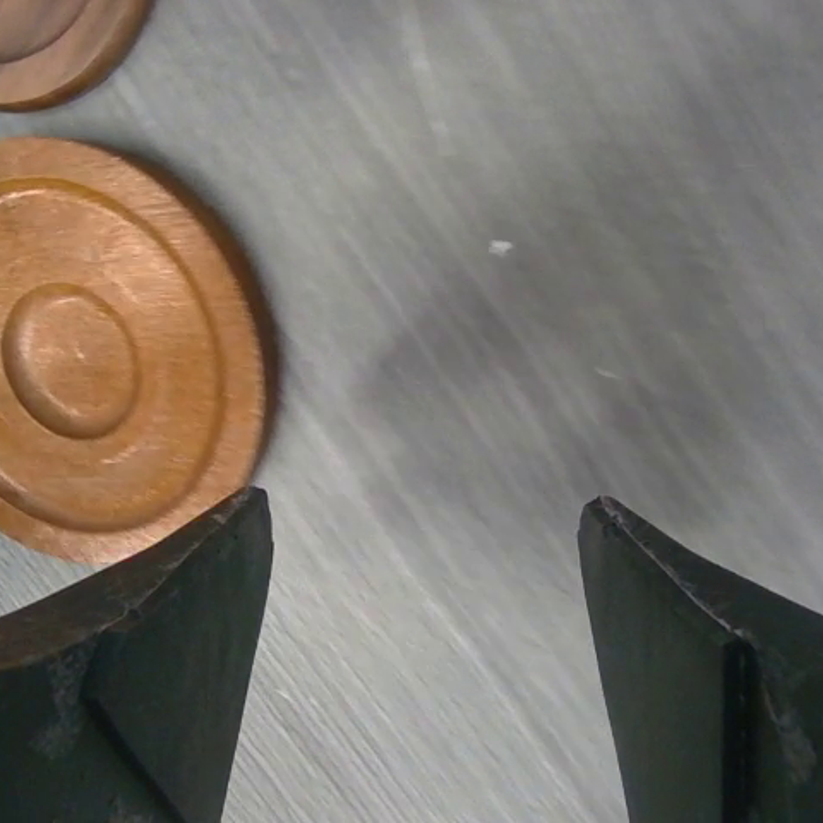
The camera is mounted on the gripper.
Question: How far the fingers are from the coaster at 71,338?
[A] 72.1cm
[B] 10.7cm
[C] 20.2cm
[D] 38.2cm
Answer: [B] 10.7cm

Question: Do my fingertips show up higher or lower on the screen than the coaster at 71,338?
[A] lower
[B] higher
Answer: [A] lower

